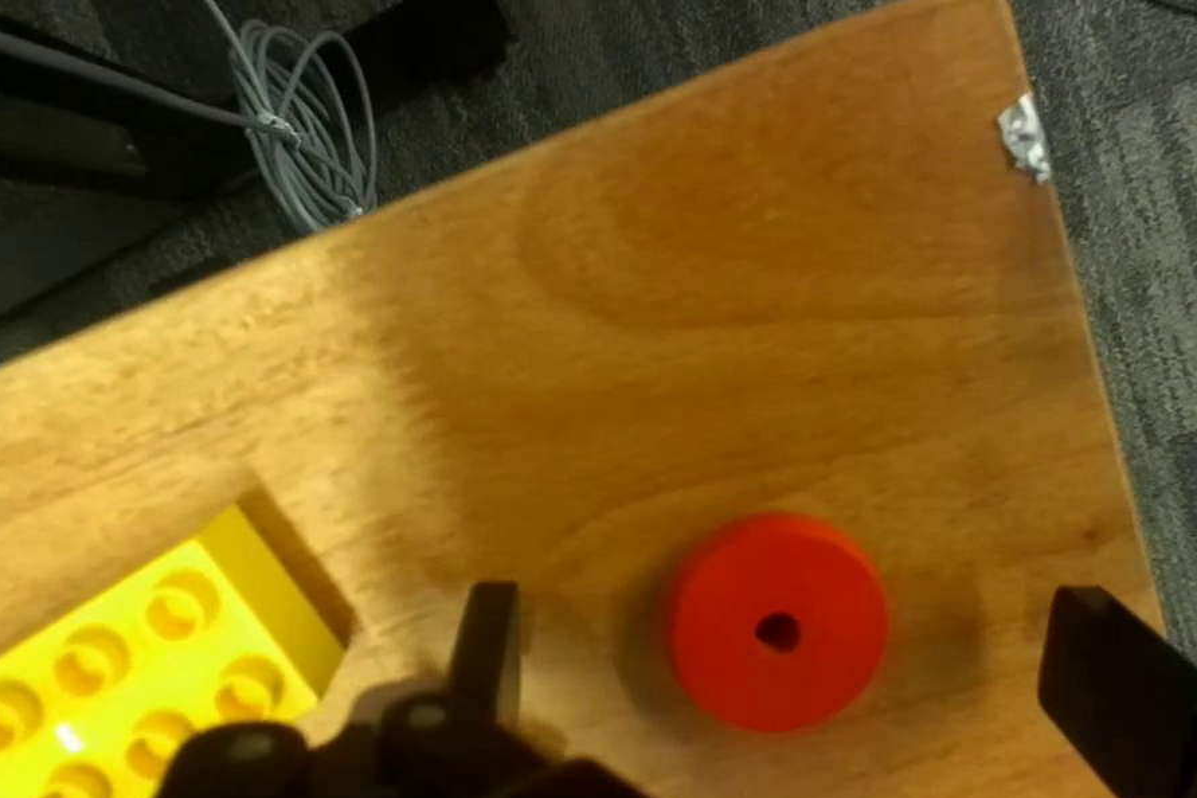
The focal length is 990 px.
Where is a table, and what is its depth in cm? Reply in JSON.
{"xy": [598, 255], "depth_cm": 15.0}
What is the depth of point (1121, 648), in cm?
13.7
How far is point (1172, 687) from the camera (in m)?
0.127
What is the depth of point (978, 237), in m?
0.151
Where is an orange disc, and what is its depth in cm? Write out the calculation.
Pixel: (782, 577)
Edges: (668, 641), (885, 605)
Span in pixels = sqrt((885 - 668)**2 + (641 - 605)**2) = 220 px
True span ~ 3.5 cm
Depth = focal length * true span / span in pixels = 990 * 3.5 / 220 = 15.8 cm
